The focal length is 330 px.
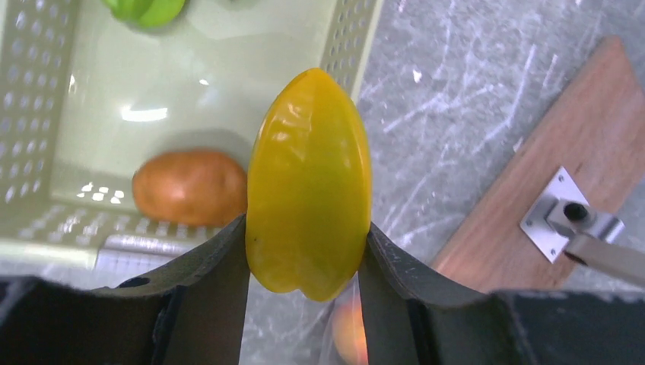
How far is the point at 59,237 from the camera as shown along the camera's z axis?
20.9 cm

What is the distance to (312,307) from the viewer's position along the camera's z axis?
361 mm

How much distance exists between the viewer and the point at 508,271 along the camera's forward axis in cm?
44.0

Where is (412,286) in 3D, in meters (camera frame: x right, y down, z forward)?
(0.020, 0.023, 0.074)

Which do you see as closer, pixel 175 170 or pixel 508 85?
pixel 175 170

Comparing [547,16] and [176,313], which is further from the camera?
[547,16]

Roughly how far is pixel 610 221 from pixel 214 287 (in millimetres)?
477

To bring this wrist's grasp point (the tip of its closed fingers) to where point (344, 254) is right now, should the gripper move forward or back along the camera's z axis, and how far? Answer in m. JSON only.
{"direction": "back", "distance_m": 0.028}

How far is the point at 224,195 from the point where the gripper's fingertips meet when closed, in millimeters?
122

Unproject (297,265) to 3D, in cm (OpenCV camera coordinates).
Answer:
(-0.9, 3.1, 12.5)

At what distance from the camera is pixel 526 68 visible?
0.399 meters

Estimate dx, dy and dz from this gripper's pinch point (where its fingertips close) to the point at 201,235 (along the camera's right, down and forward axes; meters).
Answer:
(-0.083, 0.020, 0.095)

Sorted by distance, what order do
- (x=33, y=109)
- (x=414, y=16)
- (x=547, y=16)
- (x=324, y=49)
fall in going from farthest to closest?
(x=547, y=16) > (x=414, y=16) > (x=324, y=49) > (x=33, y=109)

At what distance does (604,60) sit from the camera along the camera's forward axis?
0.424 metres

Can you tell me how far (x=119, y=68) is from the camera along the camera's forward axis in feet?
0.842

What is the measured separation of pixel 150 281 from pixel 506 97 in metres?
0.437

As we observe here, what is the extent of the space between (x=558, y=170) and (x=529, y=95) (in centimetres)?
11.1

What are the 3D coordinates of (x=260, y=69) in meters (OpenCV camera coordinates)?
(-0.054, -0.103, 0.292)

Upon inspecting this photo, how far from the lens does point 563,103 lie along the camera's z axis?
41.6 centimetres

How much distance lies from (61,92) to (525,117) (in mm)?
484

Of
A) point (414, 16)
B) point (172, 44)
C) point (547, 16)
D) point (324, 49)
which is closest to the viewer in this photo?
point (172, 44)

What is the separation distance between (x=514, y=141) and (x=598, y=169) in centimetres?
16.1

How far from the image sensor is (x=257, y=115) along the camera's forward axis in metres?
0.299

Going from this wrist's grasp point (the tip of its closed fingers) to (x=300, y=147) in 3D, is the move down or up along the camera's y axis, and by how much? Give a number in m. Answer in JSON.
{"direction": "up", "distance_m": 0.030}

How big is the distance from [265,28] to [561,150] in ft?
1.327

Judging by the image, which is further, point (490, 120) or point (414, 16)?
point (490, 120)

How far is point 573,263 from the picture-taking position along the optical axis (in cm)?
48.8
